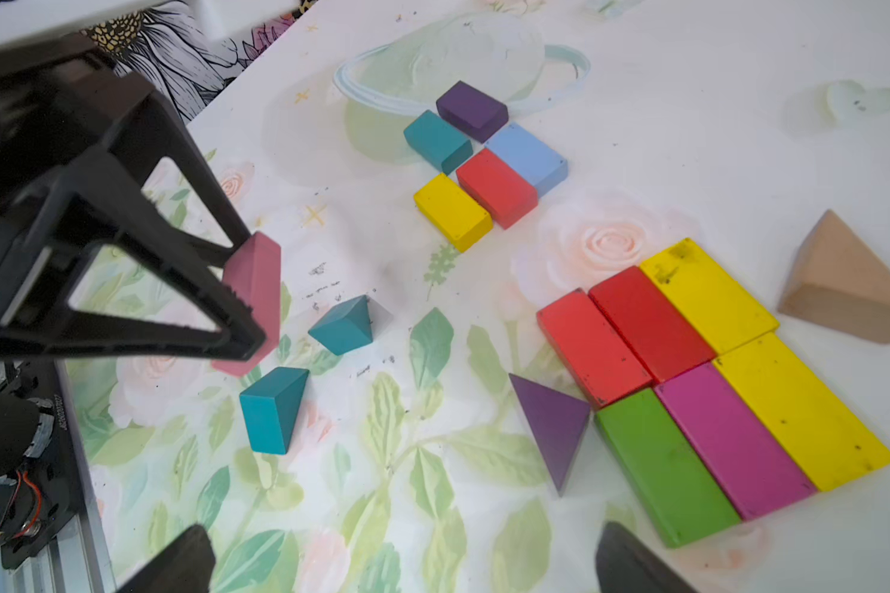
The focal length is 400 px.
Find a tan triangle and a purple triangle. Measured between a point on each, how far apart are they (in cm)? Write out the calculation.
Tan triangle: pixel (844, 291), depth ≈ 17.4 cm
Purple triangle: pixel (552, 427), depth ≈ 19.0 cm
Offset across the image ≈ 13.4 cm
Depth offset = 19.0 − 17.4 = 1.6 cm
Distance = √(offset across the image² + depth offset²) = √(13.4² + 1.6²) = 13.5 cm
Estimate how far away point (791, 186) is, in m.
0.23
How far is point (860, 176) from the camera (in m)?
0.21
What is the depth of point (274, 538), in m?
0.25
